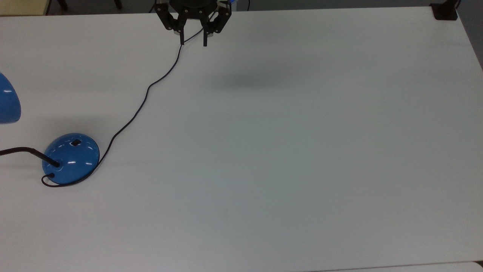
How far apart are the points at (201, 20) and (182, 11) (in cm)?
4.0
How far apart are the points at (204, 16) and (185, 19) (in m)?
0.035
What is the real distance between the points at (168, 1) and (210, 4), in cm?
7.3
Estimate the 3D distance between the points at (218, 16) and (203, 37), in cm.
5.6
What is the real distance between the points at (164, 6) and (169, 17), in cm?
4.1
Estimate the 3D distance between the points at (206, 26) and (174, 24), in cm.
6.1
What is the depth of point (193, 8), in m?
0.595
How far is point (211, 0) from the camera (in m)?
0.568
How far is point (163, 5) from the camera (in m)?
0.595
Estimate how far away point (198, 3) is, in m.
0.552
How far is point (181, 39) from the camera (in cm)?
66.6
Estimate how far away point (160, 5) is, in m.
0.590
